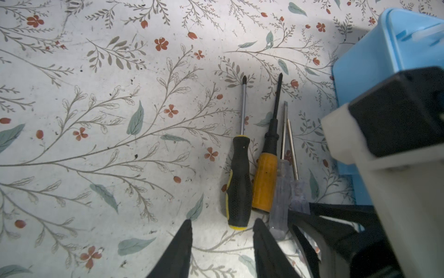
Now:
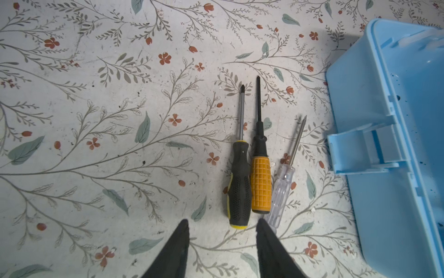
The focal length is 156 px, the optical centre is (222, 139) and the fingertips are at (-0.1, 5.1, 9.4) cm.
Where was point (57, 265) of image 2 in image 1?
[37, 266]
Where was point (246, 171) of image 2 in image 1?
[246, 169]
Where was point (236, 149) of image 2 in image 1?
[236, 145]
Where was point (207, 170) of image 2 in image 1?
[204, 166]
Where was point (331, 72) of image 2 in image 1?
[338, 66]
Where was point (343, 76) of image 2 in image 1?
[352, 70]
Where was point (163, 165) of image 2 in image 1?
[158, 160]
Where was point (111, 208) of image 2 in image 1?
[99, 205]
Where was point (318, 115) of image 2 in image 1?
[323, 112]
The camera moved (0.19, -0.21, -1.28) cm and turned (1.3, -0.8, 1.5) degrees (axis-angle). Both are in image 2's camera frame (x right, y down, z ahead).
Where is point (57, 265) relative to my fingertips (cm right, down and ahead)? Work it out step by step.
Same point in image 1: (37, 266)
Lens distortion: small
With the camera's turn undone = (37, 266) rotated by (-1.3, 0.8, -1.5) degrees = (42, 275)
Disparity in x = 42 - 57 = -15 px
Pixels from centre = 42 - 222 = -180 px
Depth = (focal length * move right - pixels from centre * move ahead) / disparity = (156 * 0.19 - (-180) * (-1.28)) / (-15) = (29.64 - 230.4) / (-15) = -200.76 / (-15) = 13.4 cm
Right of the camera ≈ -14.3 cm
Down from the camera ≈ 10.2 cm
From the fingertips = (right, down, depth) - fingertips = (-14.3, 10.2, 13.4) - (-0.1, 5.1, 9.4) = (-14.2, 5.1, 4.0) cm
Is that point where the fingertips would close? no
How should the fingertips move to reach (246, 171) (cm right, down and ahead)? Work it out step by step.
Same point in image 1: (246, 169)
Lens distortion: small
With the camera's turn undone = (246, 169) rotated by (-1.3, 0.8, -1.5) degrees = (249, 172)
Disparity in x = 249 - 246 = 3 px, too small to triangulate
Depth by eye ≈ 16.7 cm
Right of the camera = (x - centre x) * depth / focal length = (246 - 222) * 16.7 / 156 = 2.6 cm
Down from the camera = (y - centre y) * depth / focal length = (171 - 139) * 16.7 / 156 = 3.4 cm
From the fingertips = (right, down, depth) - fingertips = (2.6, 3.4, 16.7) - (-0.1, 5.1, 9.4) = (2.7, -1.7, 7.3) cm
Is that point where the fingertips would close? no
